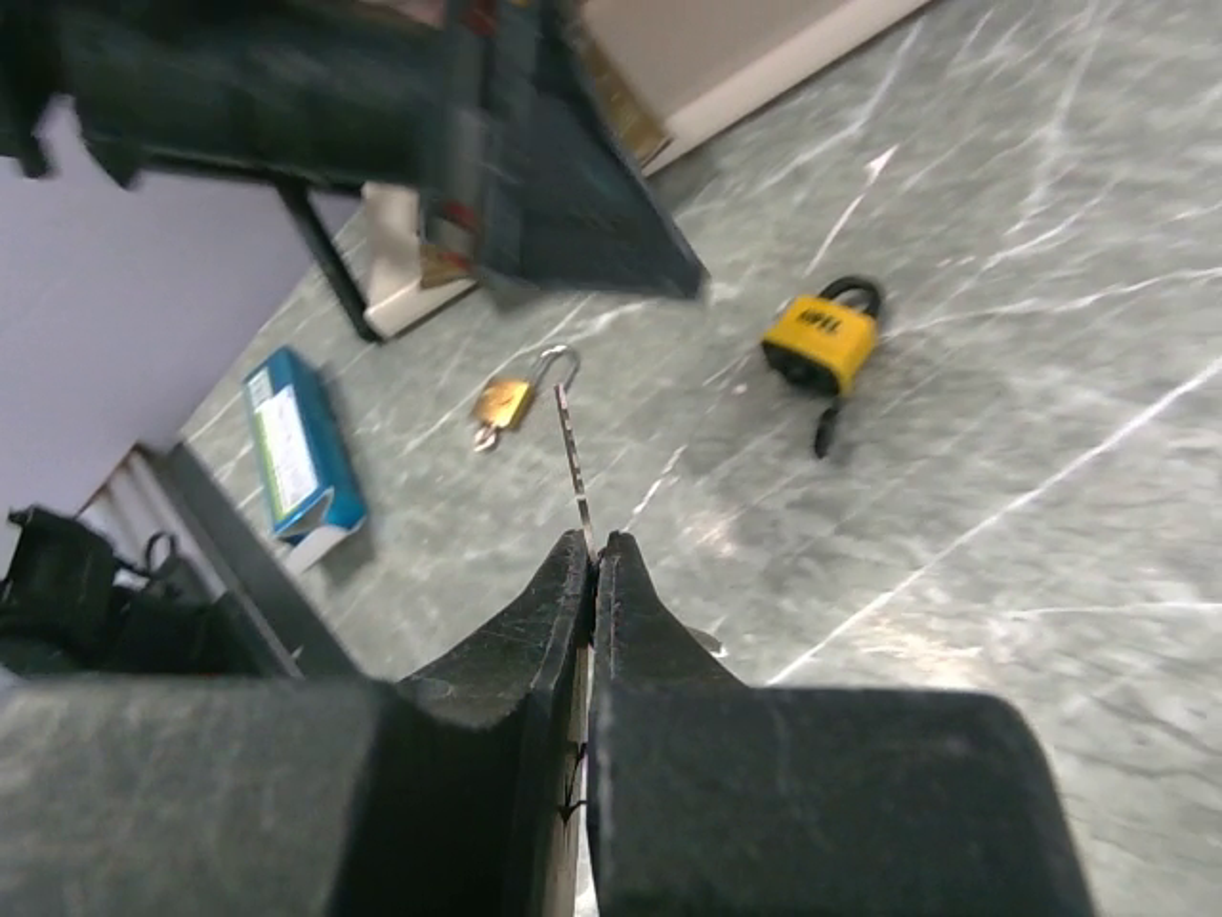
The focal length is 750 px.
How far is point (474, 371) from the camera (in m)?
0.531
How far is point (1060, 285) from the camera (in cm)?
34.7
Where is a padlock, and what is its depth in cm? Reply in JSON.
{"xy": [823, 339], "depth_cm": 36.4}
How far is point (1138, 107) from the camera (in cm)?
37.1
